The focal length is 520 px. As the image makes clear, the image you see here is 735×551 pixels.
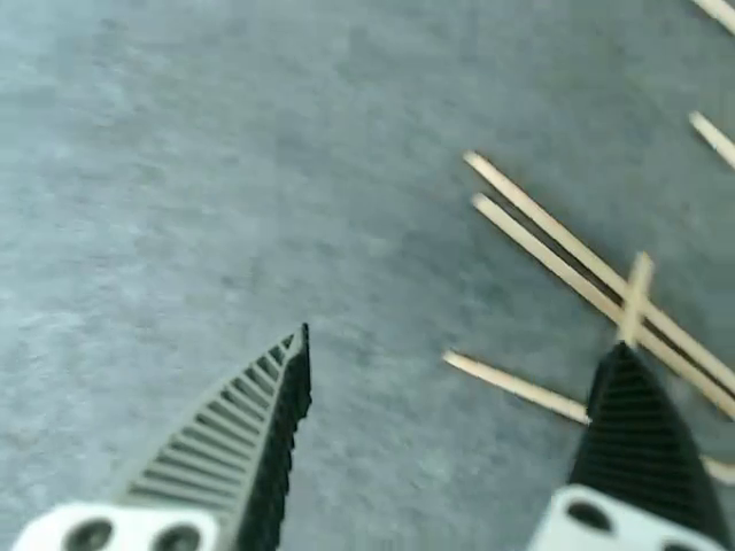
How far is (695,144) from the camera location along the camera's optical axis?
17.9 centimetres

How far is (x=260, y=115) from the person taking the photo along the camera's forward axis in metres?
0.181

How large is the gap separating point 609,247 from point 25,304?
8.50 inches

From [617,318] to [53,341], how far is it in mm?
211

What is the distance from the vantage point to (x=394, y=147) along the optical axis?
0.596 ft

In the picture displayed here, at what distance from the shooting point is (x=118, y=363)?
0.200 m

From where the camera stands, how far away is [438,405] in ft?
0.652

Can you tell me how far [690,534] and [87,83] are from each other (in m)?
0.205

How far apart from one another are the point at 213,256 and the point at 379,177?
67 mm

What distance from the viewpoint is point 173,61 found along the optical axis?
0.587ft

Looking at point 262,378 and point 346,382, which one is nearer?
point 262,378

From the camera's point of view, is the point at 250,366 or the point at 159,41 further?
the point at 159,41

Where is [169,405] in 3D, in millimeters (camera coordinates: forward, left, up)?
(202, 73, -52)

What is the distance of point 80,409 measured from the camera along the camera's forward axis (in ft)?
0.668

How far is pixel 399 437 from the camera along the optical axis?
0.202 m

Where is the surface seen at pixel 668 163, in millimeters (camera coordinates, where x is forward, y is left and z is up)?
(180, -106, 37)

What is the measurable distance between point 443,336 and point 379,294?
0.095 ft

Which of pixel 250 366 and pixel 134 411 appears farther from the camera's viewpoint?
pixel 134 411

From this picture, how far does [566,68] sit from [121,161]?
156 millimetres

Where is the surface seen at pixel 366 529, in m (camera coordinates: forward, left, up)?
(0.210, -0.003, -0.104)

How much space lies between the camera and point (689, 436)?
0.286 feet
